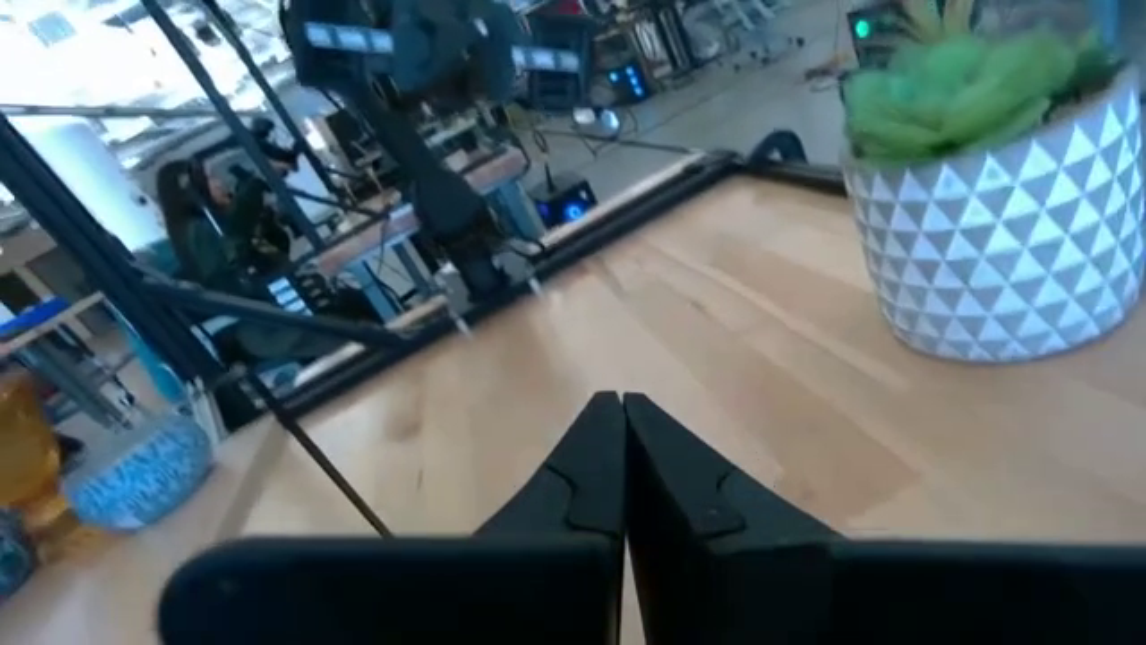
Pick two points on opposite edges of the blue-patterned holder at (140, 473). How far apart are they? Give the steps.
True size ≈ 5.0 cm
Opposite edges: (116, 434), (166, 515)
Apparent size = √((166 - 116)² + (515 - 434)²) = 95 px
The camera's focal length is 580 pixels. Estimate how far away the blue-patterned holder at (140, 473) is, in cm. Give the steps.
Distance = focal length · true size / apparent size = 580 · 5.0 / 95 = 30.5 cm
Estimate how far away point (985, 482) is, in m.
0.269
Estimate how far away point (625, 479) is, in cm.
7.8
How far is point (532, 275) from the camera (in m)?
0.763
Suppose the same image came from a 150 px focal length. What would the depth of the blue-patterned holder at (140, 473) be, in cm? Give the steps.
Distance = focal length · true size / apparent size = 150 · 5.0 / 95 = 7.9 cm
